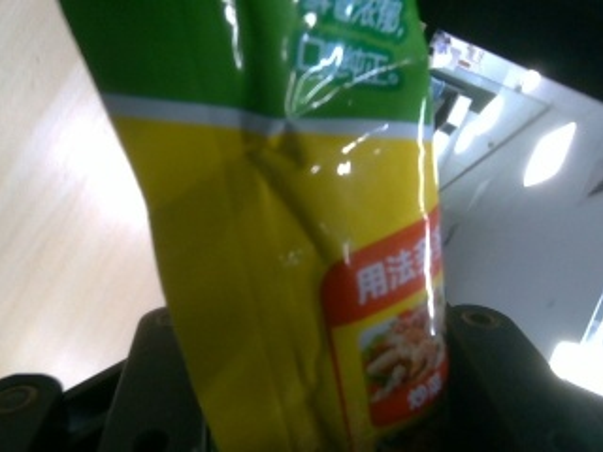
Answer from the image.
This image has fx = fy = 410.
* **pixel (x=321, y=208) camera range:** 0.055 meters.
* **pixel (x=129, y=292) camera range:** 0.470 meters.
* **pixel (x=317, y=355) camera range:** 0.060 meters.
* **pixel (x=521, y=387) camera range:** 0.065 meters.
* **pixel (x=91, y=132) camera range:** 0.267 meters.
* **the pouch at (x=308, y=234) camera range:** 0.055 meters.
